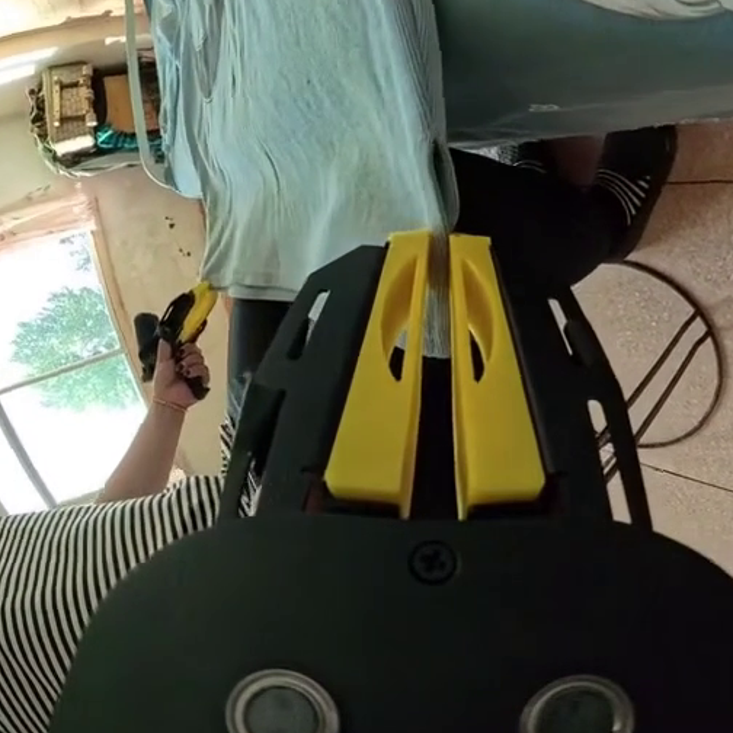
pixel column 677, row 508 depth (from camera) = 0.940 m.
pixel column 487, row 45 depth estimate = 0.180 m.
pixel column 98, row 454 depth estimate = 4.295 m.
